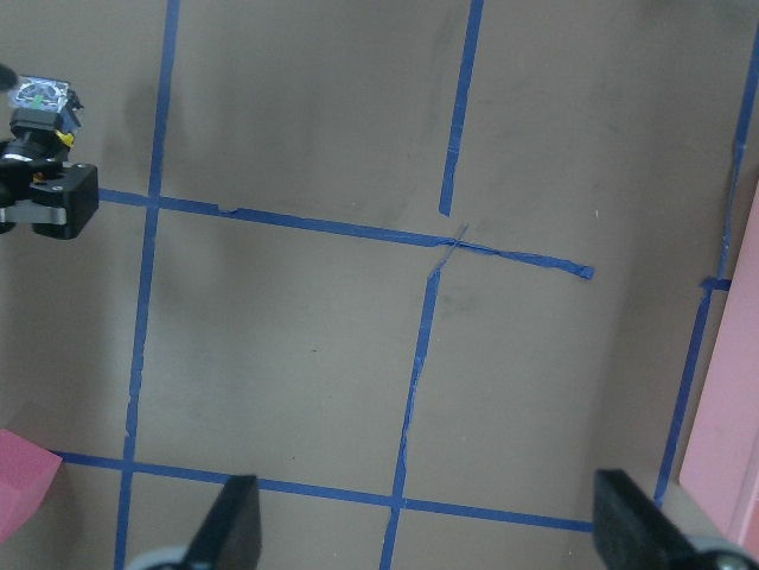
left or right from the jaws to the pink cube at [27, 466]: left
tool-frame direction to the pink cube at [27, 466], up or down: down
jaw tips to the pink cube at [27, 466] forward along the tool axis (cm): 28
